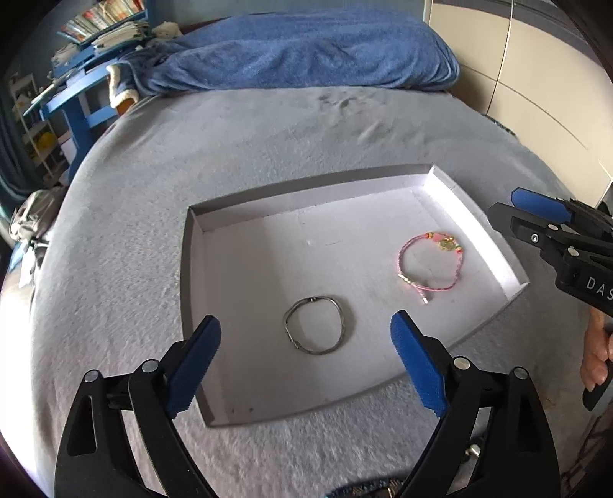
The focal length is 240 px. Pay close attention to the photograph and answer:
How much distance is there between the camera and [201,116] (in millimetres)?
446

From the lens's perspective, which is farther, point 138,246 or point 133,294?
point 138,246

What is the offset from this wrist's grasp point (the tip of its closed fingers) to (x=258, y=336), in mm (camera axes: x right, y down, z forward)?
(-36, 27, 35)

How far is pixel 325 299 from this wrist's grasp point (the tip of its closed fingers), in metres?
0.06

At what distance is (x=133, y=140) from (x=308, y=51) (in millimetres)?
632

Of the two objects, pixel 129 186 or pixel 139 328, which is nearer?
pixel 139 328

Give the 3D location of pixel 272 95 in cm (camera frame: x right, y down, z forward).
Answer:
(-9.4, -42.7, 53.3)

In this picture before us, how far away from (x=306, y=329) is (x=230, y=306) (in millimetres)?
63

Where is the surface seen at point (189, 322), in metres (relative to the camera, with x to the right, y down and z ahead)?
(-0.079, 0.047, 0.141)

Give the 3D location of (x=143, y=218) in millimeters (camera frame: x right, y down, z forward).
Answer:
(-204, -44, 240)

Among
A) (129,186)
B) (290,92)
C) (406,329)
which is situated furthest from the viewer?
(290,92)

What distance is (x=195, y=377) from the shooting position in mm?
77

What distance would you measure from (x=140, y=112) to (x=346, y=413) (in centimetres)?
78.5

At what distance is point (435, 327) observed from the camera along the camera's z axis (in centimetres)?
16.8

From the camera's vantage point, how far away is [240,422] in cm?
12.5

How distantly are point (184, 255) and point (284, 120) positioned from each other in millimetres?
350

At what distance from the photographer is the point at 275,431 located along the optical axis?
12.4 centimetres

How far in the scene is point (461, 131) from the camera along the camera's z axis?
0.46 metres

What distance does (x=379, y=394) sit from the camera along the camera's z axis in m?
0.14

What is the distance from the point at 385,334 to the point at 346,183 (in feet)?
0.51

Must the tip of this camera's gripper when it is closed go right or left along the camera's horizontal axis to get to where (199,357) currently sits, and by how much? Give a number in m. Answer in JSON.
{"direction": "left", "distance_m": 0.045}

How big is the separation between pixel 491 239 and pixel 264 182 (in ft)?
0.90

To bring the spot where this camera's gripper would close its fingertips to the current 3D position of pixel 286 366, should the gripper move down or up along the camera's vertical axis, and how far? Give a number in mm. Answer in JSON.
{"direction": "down", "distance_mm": 45}

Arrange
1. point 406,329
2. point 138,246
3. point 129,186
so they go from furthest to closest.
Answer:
point 129,186, point 138,246, point 406,329

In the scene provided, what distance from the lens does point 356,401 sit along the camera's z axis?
13.8 centimetres

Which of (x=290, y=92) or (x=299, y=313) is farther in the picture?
(x=290, y=92)

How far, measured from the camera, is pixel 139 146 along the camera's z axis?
362 mm
